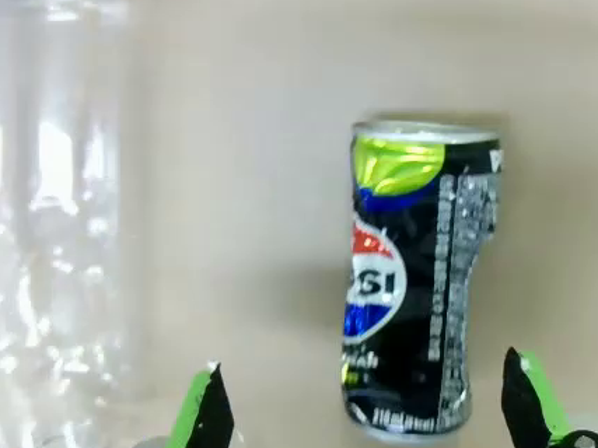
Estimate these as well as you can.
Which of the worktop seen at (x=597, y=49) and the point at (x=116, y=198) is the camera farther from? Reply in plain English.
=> Of the worktop seen at (x=597, y=49) and the point at (x=116, y=198), the camera is farther from the point at (x=116, y=198).
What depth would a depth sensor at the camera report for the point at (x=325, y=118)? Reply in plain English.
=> From the look of it, the point at (x=325, y=118) is 19.7 centimetres from the camera.
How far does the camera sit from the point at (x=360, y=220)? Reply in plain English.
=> The distance between the lens and the point at (x=360, y=220) is 16.4 centimetres.
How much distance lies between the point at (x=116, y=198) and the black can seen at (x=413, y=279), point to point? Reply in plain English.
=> In the real scene, the point at (x=116, y=198) and the black can seen at (x=413, y=279) are separated by 13.9 centimetres, point to point.
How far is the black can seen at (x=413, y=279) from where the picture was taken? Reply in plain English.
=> Looking through the camera, the black can seen at (x=413, y=279) is about 16.1 centimetres away.
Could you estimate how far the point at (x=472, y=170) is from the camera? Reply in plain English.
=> The camera sees the point at (x=472, y=170) at a depth of 14.6 centimetres.
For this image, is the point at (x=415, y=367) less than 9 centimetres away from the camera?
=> no
